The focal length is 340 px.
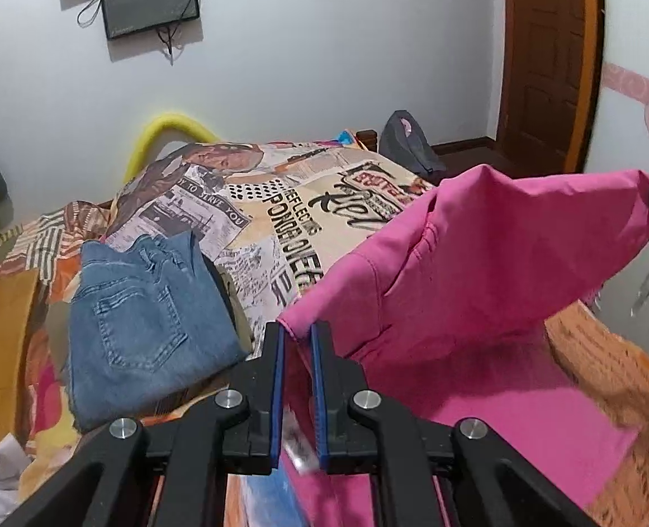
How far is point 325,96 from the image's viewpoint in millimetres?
1592

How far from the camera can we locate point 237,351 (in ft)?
1.190

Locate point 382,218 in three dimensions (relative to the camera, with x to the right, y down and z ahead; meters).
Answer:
(0.095, -0.074, 0.557)

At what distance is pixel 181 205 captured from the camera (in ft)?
2.161

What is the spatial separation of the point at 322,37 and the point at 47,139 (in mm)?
1377

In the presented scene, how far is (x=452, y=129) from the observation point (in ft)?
6.822

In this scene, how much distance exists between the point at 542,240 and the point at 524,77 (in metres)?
2.270

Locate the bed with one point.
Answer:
(621,367)

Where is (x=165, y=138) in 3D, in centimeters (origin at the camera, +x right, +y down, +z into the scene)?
(-71.1, -55.8, 135.3)

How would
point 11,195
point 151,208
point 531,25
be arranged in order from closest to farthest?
point 151,208 < point 11,195 < point 531,25

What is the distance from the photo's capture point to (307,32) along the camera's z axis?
134.7 centimetres

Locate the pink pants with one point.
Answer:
(482, 266)

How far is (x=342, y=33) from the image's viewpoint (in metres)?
1.414

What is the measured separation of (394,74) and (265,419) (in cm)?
196.2

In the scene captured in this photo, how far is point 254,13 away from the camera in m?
1.195

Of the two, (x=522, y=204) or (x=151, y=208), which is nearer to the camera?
(x=522, y=204)

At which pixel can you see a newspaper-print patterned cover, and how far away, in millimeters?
[275,222], 651 millimeters

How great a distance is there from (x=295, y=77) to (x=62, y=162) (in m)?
1.184

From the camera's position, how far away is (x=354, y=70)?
5.137ft

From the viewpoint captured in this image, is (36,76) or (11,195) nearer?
(36,76)
